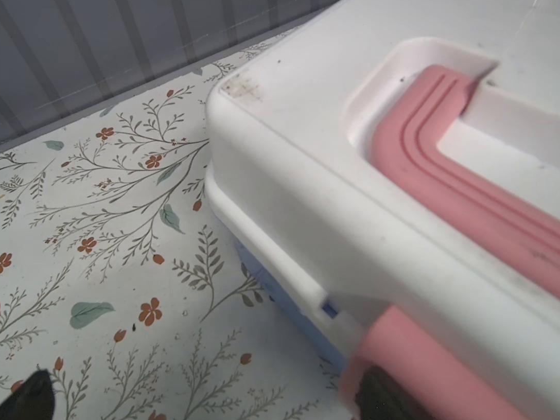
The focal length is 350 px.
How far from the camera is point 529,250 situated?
9.9 centimetres

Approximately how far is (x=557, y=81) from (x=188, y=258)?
20.3 centimetres

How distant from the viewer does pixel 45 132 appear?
33.7 centimetres

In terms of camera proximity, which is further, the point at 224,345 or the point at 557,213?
the point at 224,345

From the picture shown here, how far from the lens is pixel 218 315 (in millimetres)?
220

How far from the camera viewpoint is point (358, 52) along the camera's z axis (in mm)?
143

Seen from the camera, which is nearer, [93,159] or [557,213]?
[557,213]

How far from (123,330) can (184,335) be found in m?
0.04

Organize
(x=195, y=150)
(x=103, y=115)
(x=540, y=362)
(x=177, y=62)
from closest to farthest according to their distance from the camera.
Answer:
1. (x=540, y=362)
2. (x=195, y=150)
3. (x=103, y=115)
4. (x=177, y=62)

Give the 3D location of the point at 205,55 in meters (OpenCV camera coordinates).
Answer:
(-0.095, -0.182, 0.419)

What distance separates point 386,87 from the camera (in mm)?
138

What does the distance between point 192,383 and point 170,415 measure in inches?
0.74

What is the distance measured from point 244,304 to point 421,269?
147 mm

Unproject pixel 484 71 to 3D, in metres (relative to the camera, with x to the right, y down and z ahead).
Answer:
(0.068, -0.046, 0.136)

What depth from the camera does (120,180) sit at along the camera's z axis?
287mm

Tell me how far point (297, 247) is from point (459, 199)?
5.1 cm

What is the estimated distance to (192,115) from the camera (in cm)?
33.0

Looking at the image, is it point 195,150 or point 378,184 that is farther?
point 195,150

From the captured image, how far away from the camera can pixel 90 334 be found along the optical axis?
0.21 metres

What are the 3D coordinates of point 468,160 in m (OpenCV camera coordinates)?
(0.056, -0.015, 0.121)

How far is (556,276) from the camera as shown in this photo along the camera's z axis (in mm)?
95

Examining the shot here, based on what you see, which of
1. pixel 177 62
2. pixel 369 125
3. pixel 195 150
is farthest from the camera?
pixel 177 62

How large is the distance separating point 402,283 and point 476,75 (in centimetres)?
8.2
